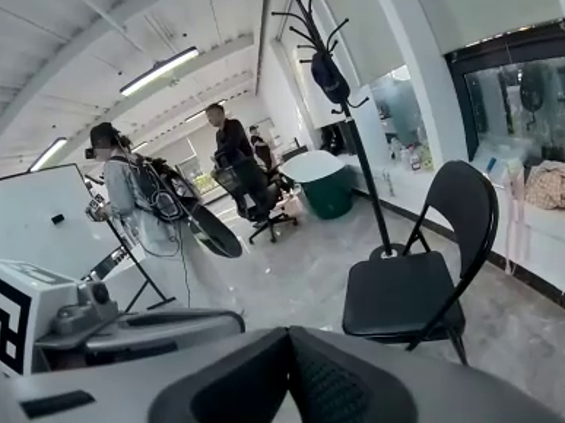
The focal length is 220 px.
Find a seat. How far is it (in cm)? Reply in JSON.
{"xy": [244, 180], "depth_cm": 243.5}
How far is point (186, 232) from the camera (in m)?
1.264
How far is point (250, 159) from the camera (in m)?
2.378
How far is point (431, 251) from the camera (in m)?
0.829
